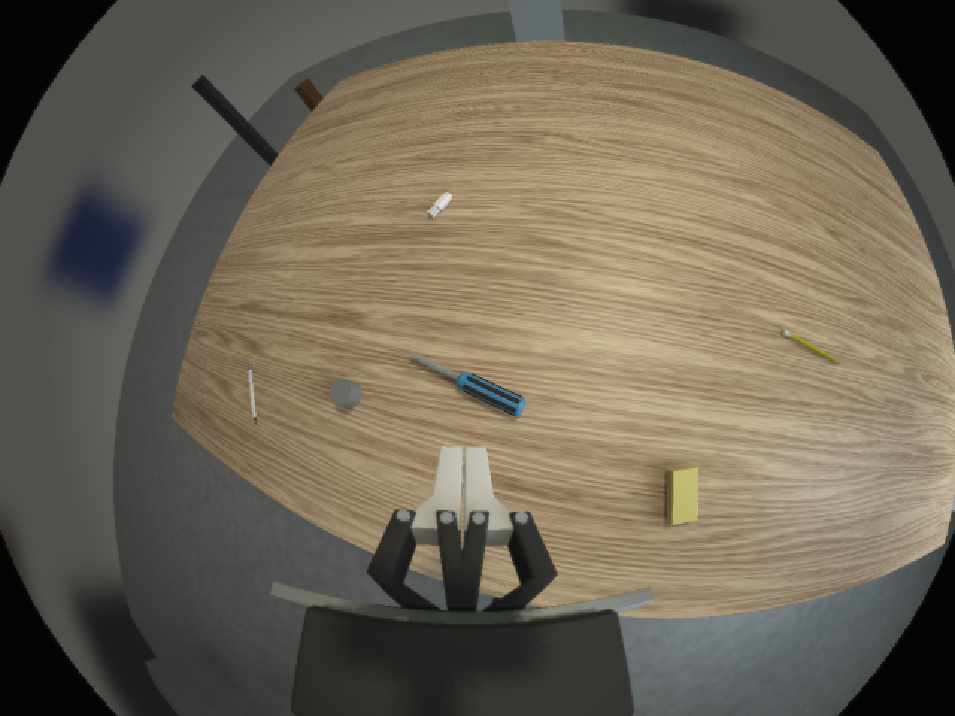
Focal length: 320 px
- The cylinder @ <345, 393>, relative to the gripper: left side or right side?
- The cylinder @ <345, 393> is positioned to the gripper's left.
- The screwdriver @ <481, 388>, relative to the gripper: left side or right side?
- The screwdriver @ <481, 388> is positioned to the gripper's right.
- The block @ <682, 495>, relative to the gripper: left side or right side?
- The block @ <682, 495> is positioned to the gripper's right.
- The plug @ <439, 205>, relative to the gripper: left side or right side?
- The plug @ <439, 205> is positioned to the gripper's left.
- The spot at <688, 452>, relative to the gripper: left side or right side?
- The spot at <688, 452> is positioned to the gripper's right.
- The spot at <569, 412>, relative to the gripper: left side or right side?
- The spot at <569, 412> is positioned to the gripper's right.
